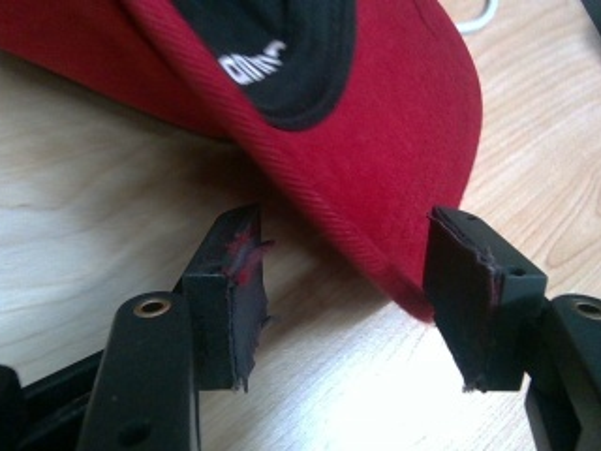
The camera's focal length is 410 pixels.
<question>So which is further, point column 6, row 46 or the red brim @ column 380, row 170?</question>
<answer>The red brim @ column 380, row 170 is deeper.</answer>
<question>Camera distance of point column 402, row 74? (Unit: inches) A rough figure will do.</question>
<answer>About 8 inches from the camera.</answer>
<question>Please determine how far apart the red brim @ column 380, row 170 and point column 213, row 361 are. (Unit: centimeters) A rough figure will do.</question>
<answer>About 11 centimeters apart.</answer>
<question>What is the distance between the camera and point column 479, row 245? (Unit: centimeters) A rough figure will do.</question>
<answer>I'd say 8 centimeters.</answer>
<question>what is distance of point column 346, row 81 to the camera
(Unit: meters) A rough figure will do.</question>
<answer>About 0.17 meters from the camera.</answer>
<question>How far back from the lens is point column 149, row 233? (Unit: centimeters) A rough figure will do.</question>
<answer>Point column 149, row 233 sits about 13 centimeters away.</answer>
